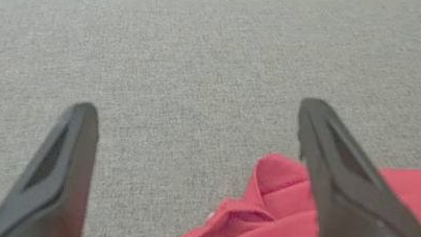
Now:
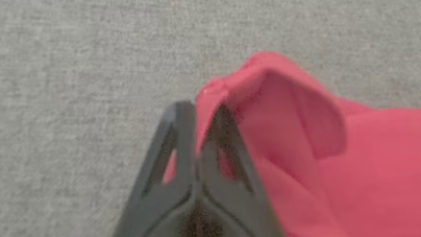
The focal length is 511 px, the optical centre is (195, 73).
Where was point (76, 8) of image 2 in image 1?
[110, 130]
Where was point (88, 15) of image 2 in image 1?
[117, 133]
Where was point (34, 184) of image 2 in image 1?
[86, 232]
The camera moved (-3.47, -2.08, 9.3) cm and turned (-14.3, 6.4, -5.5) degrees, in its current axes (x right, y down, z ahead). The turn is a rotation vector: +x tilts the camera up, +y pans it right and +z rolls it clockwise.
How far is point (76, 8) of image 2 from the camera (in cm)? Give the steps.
In image 1: (110, 130)
Lens distortion: small
With the camera's turn undone = (110, 130) rotated by (14.3, -6.4, 5.5) degrees = (50, -10)
Parallax in x = 50 - 76 = -26 px
Pixels from centre = 50 - 195 = -145 px
Depth = (focal length * move right - pixels from centre * move ahead) / parallax = (511 * (-3.47) - (-145) * 9.3) / (-26) = (-1773.17 - (-1348.5)) / (-26) = -424.67 / (-26) = 16.3 cm
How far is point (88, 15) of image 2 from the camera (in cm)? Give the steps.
In image 1: (117, 133)
Lens distortion: small
With the camera's turn undone = (117, 133) rotated by (14.3, -6.4, 5.5) degrees = (57, -6)
Parallax in x = 57 - 88 = -31 px
Pixels from centre = 57 - 195 = -138 px
Depth = (focal length * move right - pixels from centre * move ahead) / parallax = (511 * (-3.47) - (-138) * 9.3) / (-31) = (-1773.17 - (-1283.4)) / (-31) = -489.77 / (-31) = 15.8 cm
